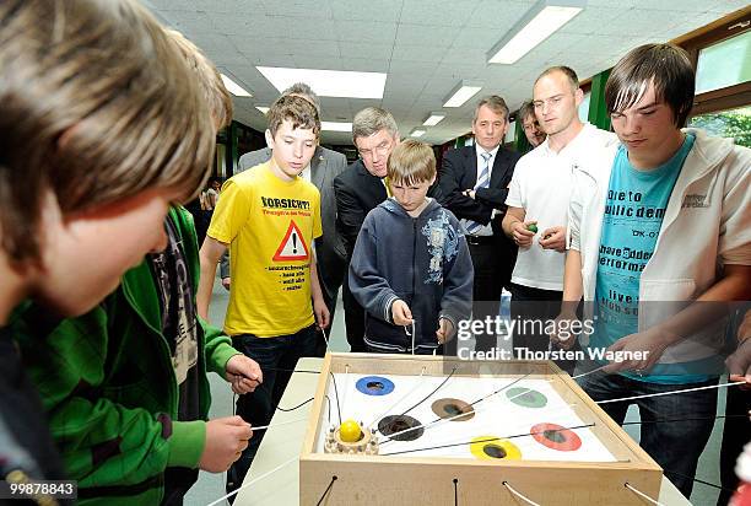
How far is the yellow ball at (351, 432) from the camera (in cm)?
78.2
